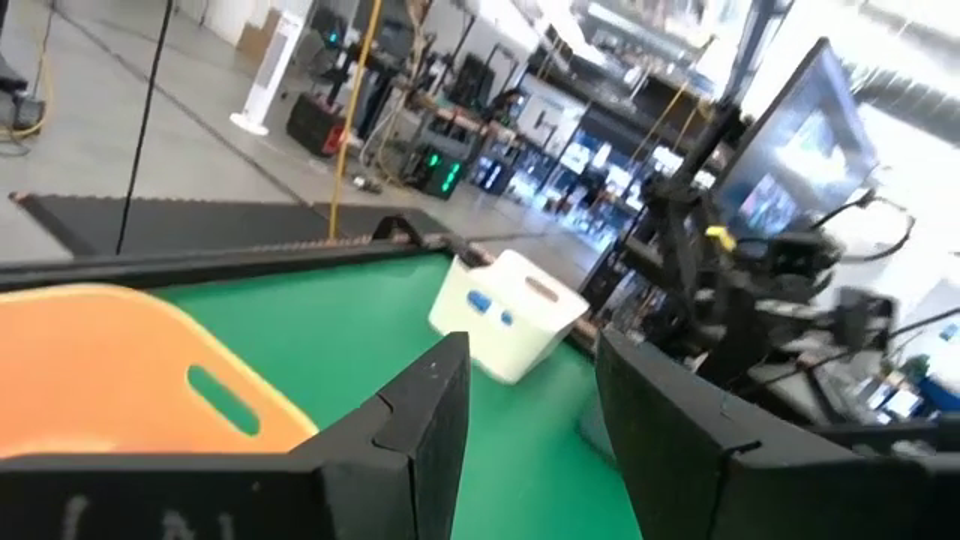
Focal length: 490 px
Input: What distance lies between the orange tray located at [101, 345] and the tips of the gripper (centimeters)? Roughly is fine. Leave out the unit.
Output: 21
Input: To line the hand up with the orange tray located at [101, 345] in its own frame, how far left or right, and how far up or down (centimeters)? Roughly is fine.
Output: 18 to the left, then 5 down
